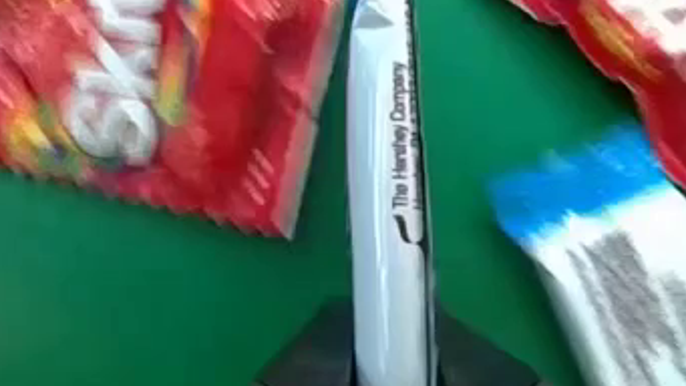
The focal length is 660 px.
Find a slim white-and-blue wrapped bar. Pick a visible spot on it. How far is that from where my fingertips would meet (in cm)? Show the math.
Where the fingertips would meet: pixel (389, 325), depth ≈ 10.9 cm
Slim white-and-blue wrapped bar: pixel (391, 234), depth ≈ 8.4 cm
Ahead = object depth − fingertip depth = 8.4 − 10.9 = -2.5 cm
Right of the fingertips ≈ -0.2 cm
Down from the fingertips ≈ -1.6 cm
Total distance = √(ahead² + right² + down²) = √((-2.5)² + (-0.2)² + (-1.6)²) = 3.0 cm
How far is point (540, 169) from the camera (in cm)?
11.6
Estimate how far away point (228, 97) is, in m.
0.11
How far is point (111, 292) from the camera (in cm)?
10.7
